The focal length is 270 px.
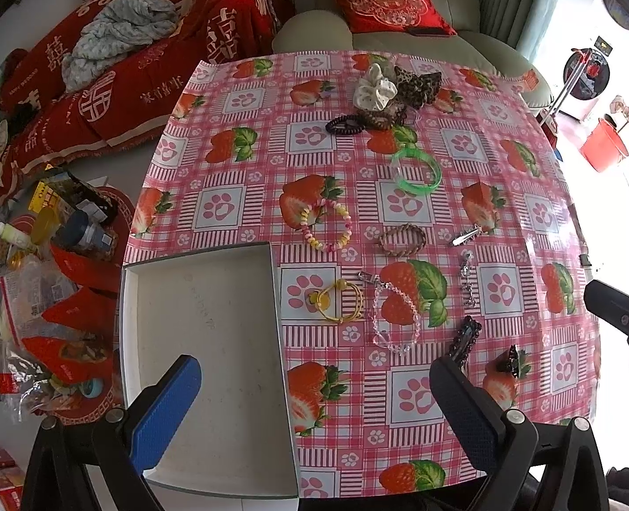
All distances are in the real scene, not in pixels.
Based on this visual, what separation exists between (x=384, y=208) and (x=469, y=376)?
9.56 inches

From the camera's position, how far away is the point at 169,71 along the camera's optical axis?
81.8 centimetres

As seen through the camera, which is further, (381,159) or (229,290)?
(381,159)

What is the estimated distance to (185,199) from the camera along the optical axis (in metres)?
0.382

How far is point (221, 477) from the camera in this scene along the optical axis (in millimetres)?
238

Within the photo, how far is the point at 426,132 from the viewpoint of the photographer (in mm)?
399

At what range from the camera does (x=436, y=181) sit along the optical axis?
1.187ft

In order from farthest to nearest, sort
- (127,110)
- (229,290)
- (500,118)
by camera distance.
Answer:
(127,110) → (500,118) → (229,290)

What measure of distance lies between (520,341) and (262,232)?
37.9cm

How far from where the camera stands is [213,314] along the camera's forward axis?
1.019 feet

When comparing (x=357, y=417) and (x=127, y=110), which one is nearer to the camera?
(x=357, y=417)

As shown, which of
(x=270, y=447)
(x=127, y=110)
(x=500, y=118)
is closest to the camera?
(x=270, y=447)

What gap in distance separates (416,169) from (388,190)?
2.49 inches

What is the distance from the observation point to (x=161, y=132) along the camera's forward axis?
1.097 m

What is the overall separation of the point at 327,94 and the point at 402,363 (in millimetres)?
447

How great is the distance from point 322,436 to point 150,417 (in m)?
0.259

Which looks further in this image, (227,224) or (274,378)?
(227,224)

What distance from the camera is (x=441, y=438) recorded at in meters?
0.246

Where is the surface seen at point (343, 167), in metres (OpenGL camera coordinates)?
(0.041, 0.128, -0.378)

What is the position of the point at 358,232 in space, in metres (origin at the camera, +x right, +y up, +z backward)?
(0.056, 0.029, -0.342)

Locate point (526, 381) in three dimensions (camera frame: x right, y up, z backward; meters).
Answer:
(0.287, -0.161, -0.255)

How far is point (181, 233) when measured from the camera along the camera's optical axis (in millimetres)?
362

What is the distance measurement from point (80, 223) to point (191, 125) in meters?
0.362
